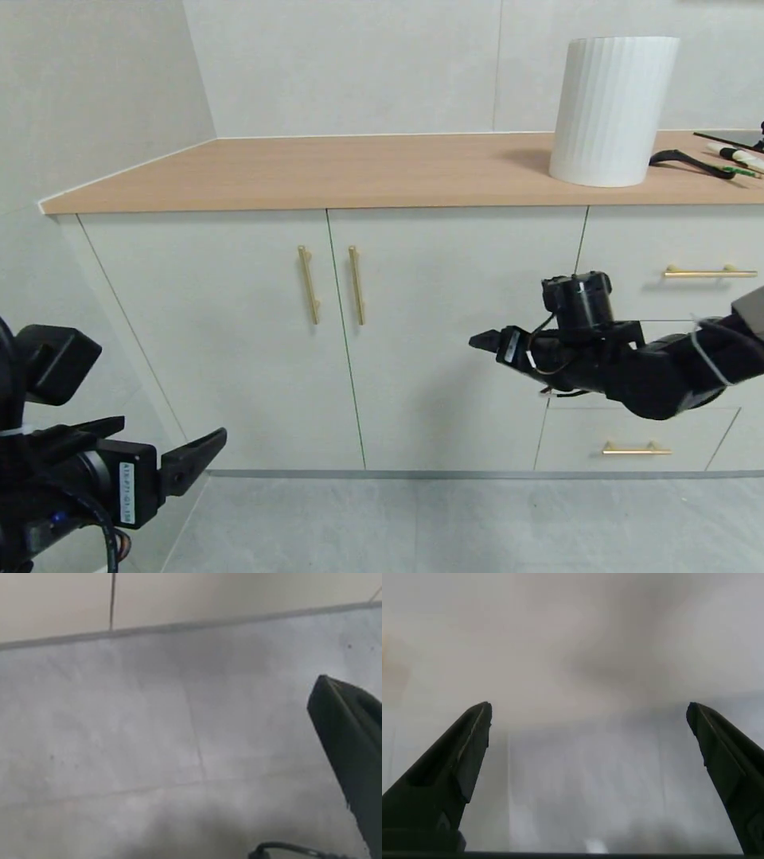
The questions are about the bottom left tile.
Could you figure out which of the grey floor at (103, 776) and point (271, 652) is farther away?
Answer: point (271, 652)
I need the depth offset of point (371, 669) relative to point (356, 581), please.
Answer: 0.151 m
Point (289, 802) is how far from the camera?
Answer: 0.840 m
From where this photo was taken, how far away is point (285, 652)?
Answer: 0.937 m
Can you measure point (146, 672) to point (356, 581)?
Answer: 0.336 m
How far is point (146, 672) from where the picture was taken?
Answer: 0.876 m
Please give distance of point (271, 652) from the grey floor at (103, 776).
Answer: 0.359 m
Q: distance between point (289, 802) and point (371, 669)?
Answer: 0.281 m
